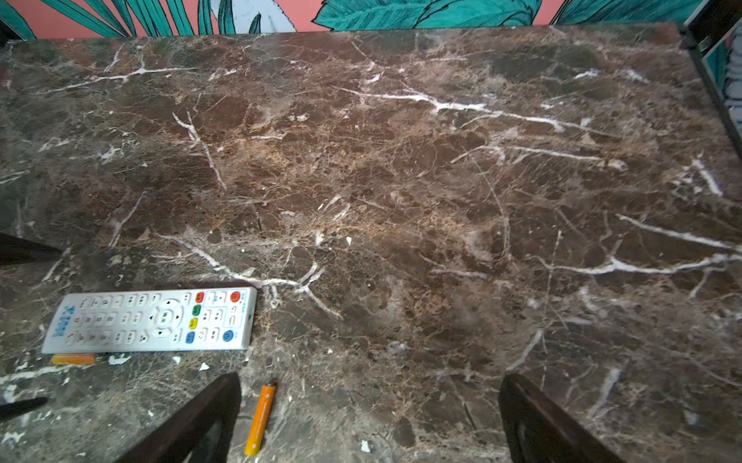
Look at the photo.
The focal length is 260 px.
Splitting the photo down the middle, which half would be wrong to throw away if the white remote control is needed, left or right?
Answer: left
For a loop over y counting down from height-1 in top-left-origin pixel coordinates, which is reached first, the orange battery @ (269,389) or the white remote control?
Answer: the orange battery
Starting at the middle of the photo, does the path to the white remote control head away from or towards the right border?
Answer: away from
